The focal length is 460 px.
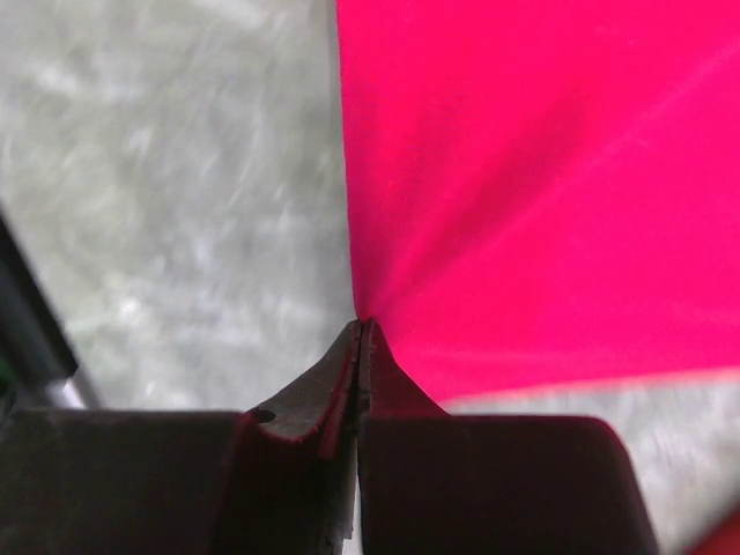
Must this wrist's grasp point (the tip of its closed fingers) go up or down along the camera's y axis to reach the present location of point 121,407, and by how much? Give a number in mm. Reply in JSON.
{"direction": "down", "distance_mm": 41}

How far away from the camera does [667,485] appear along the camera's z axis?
0.937ft

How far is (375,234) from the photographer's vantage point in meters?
0.15

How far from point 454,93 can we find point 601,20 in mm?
40

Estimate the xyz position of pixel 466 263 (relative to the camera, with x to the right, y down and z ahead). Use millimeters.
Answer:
(30, -4, 155)

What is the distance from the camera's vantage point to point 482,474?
3.1 cm

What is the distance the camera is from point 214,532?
0.098 feet

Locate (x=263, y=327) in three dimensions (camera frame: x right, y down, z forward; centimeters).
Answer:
(-4.6, 2.1, 18.0)

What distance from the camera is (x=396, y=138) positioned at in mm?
131

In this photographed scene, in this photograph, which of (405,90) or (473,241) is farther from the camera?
(473,241)

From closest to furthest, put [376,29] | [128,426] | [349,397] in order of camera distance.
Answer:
[128,426] < [349,397] < [376,29]

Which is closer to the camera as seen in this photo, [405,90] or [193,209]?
[405,90]

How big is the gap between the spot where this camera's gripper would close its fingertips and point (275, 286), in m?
0.04

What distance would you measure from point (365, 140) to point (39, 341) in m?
0.15

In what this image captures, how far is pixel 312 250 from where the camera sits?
159mm

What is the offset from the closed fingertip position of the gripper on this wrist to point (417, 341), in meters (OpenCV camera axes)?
(0.020, 0.006, 0.019)

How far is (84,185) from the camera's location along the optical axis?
0.14 m

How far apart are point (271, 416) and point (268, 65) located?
3.70 inches

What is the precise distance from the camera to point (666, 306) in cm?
17.6

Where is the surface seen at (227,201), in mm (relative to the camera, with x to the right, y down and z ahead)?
(-49, -24, 146)

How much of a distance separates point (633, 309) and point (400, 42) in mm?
133

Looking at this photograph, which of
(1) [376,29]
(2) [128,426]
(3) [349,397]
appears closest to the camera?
(2) [128,426]

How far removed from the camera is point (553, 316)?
174 mm

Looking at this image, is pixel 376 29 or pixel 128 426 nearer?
pixel 128 426

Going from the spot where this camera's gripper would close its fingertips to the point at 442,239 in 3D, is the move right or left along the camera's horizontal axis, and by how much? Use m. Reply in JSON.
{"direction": "right", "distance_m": 0.026}

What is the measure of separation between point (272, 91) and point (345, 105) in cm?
2.1
